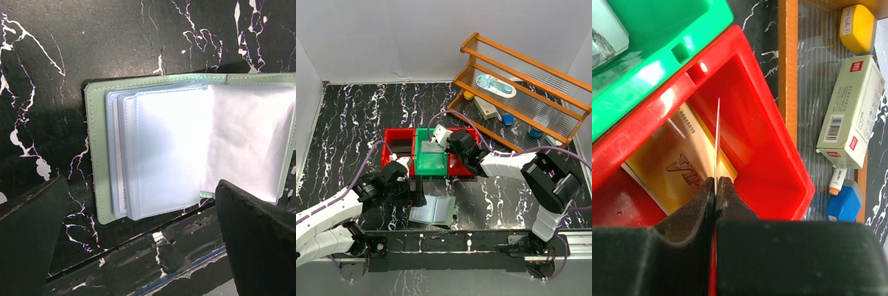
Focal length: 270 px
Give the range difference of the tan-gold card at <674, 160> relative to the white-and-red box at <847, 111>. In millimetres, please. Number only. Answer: -102
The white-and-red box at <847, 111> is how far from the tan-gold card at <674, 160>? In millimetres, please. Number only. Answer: 189
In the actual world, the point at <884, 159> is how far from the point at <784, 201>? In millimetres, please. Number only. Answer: 388
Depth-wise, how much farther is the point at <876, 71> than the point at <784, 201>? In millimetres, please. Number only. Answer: 118
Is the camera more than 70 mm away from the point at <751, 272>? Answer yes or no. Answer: No
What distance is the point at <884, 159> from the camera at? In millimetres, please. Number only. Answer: 490
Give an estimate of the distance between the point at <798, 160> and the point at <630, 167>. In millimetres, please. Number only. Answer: 102
